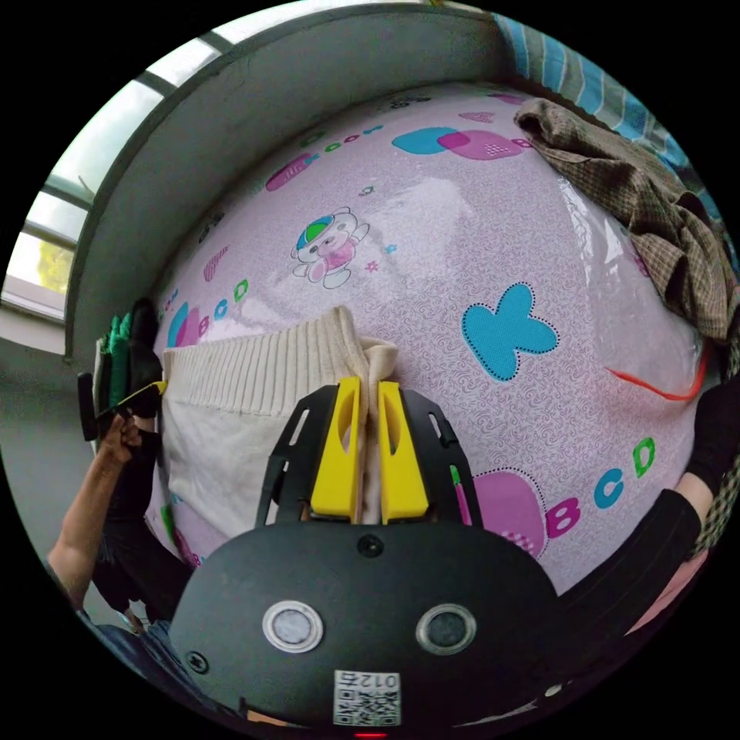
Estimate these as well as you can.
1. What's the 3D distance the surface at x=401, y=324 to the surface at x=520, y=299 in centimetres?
~10.9 centimeters
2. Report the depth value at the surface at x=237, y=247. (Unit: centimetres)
~31.2 centimeters
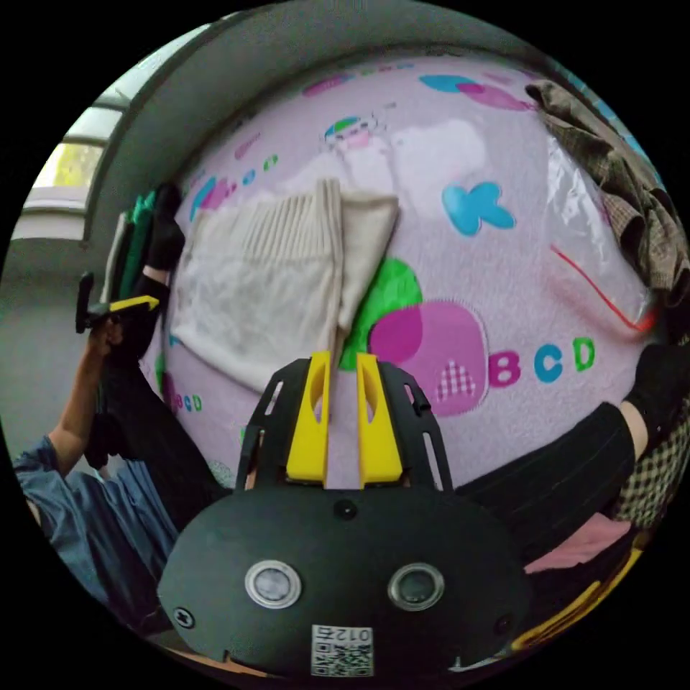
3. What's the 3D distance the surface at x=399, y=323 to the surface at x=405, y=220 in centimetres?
~11.3 centimeters
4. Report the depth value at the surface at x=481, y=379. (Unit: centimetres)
~16.9 centimeters
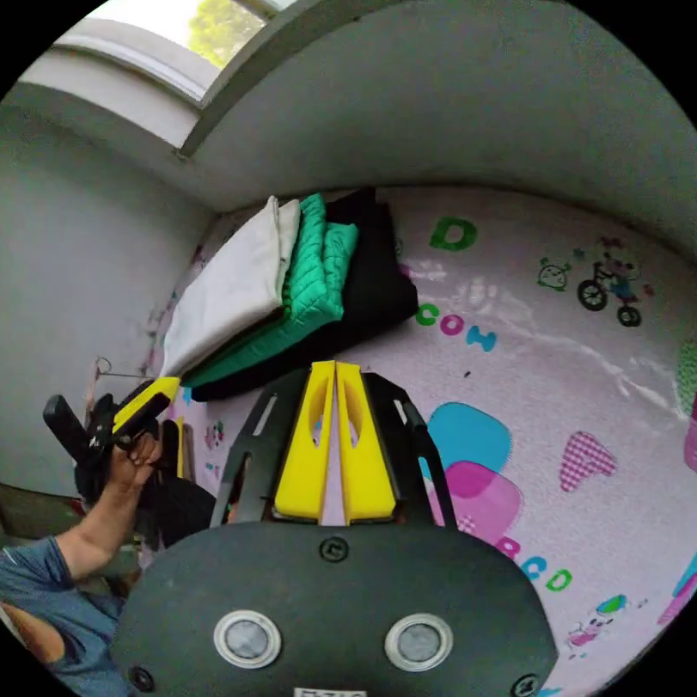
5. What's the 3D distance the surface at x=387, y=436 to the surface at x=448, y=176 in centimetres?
~49.5 centimeters
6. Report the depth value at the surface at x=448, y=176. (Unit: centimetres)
~37.2 centimeters
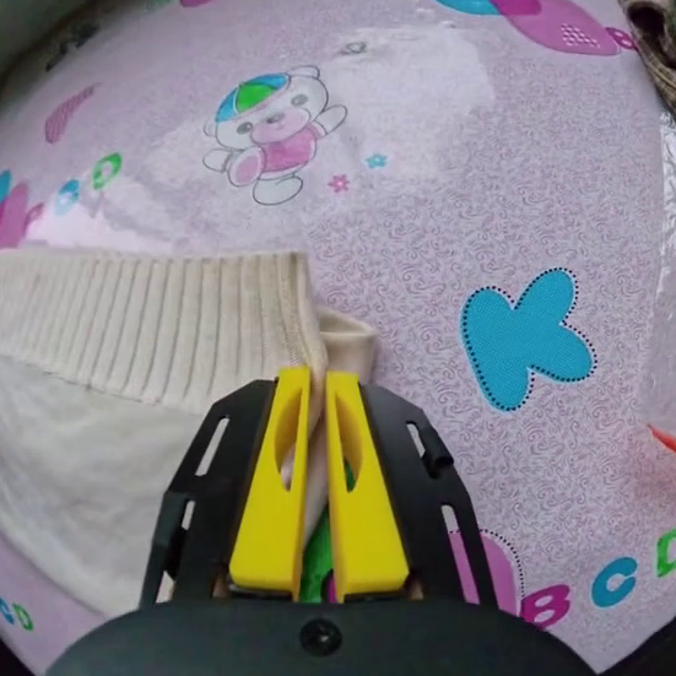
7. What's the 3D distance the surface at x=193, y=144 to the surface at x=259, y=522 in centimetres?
~26.8 centimeters
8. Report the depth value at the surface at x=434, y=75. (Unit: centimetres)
~20.7 centimeters
